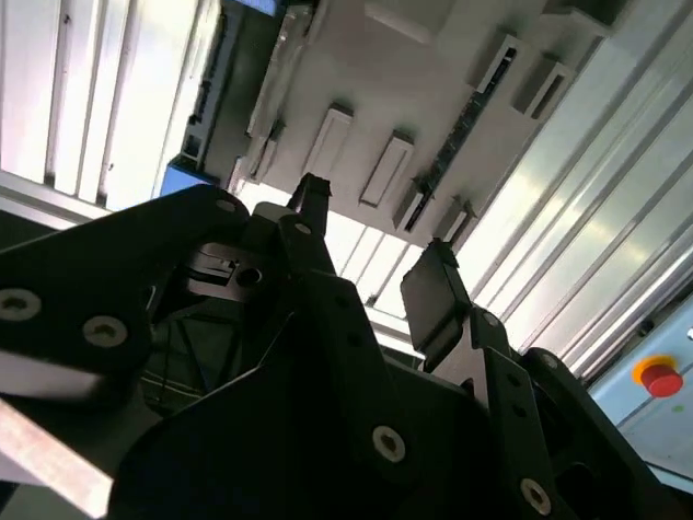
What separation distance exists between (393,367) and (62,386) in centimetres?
5.7

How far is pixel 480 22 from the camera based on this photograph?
27.0cm

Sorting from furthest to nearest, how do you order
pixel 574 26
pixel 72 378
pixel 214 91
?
1. pixel 574 26
2. pixel 214 91
3. pixel 72 378

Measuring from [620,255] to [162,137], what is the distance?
38.1 cm

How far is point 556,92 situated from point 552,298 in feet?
0.629

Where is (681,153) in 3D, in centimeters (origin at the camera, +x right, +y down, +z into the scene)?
(25.0, -7.9, 32.1)

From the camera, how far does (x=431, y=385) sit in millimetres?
90

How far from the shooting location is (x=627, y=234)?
0.357 meters

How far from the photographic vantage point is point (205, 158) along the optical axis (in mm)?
165

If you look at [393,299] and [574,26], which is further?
[393,299]

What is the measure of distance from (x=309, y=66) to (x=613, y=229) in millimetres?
273

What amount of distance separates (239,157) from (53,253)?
104 millimetres

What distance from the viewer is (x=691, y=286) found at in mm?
375

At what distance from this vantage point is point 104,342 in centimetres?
6.0

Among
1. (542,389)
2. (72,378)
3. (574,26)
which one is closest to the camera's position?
(72,378)

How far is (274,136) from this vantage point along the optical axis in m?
0.282

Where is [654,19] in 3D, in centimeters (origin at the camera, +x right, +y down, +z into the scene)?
(19.8, -15.5, 27.6)

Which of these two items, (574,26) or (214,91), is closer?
(214,91)

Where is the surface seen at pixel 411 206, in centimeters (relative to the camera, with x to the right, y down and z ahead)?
(4.6, -3.8, 31.1)

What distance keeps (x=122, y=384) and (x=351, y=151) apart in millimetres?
272

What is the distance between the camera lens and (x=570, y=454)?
0.317ft

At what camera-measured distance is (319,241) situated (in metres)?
0.110
